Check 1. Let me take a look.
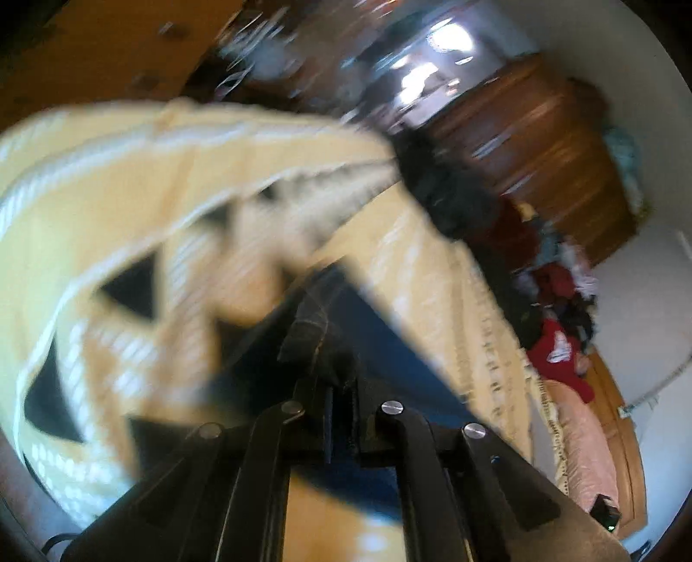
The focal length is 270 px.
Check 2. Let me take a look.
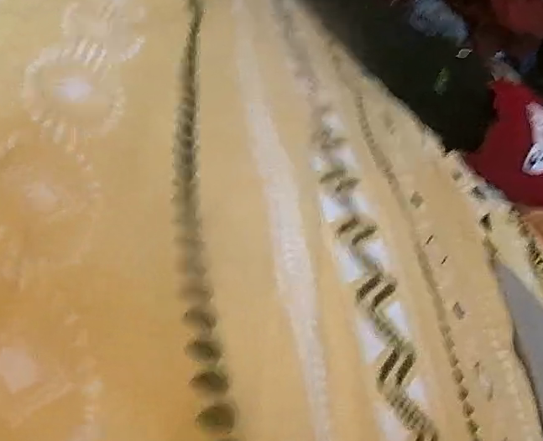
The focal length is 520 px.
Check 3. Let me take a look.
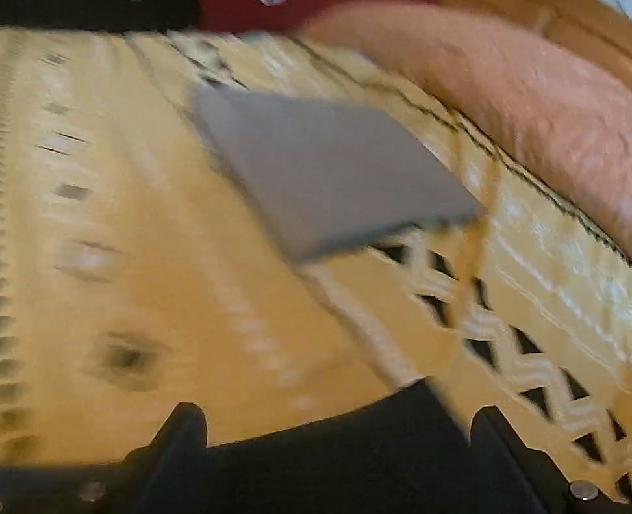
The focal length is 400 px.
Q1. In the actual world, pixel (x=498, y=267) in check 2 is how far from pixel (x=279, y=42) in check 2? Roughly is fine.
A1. ~53 centimetres.

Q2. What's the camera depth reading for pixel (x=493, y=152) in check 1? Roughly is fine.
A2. ~177 centimetres.

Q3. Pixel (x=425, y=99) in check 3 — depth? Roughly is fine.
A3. ~72 centimetres.

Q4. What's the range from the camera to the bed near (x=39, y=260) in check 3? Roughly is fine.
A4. ~27 centimetres.

